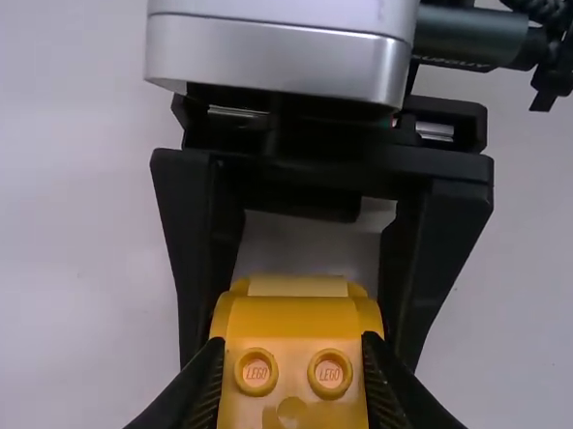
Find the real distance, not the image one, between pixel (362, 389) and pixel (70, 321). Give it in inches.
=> roughly 4.8in
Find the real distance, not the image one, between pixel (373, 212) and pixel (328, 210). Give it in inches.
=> roughly 1.1in
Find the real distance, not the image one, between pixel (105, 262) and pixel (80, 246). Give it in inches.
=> roughly 0.6in
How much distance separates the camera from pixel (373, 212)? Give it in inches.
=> Pixel (373, 212) sits about 7.1in away.
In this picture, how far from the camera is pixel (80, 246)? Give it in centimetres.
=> I'd say 16.8cm.
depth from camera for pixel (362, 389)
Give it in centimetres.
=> It's about 8.0cm away.
